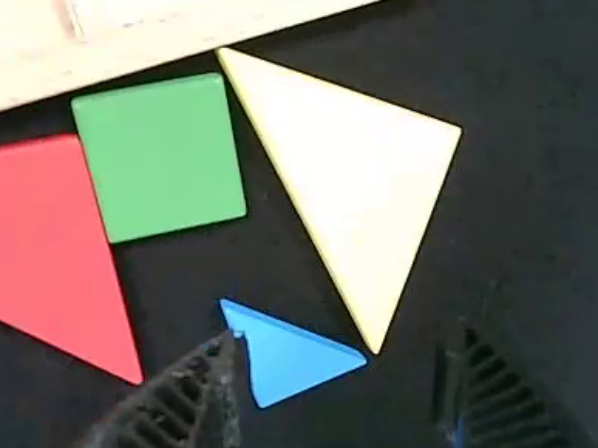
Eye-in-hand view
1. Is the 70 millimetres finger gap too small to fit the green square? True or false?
False.
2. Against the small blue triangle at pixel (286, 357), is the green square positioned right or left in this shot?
Left.
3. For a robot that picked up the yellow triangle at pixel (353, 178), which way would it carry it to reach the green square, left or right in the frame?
Left.
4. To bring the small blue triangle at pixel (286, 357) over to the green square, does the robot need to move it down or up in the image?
Up.
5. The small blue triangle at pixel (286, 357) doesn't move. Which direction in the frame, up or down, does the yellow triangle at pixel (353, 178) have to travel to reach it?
Down.
